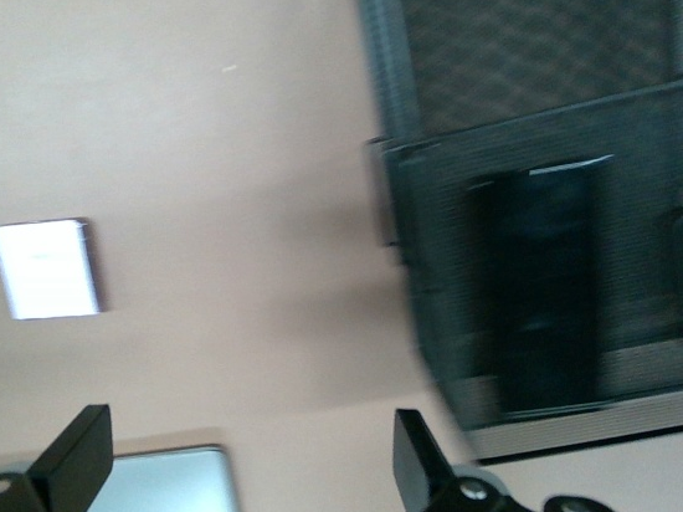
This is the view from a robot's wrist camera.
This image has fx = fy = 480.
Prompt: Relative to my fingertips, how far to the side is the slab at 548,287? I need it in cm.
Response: 16.8 centimeters to the right

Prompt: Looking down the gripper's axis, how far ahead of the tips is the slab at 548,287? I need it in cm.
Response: 12.5 centimeters

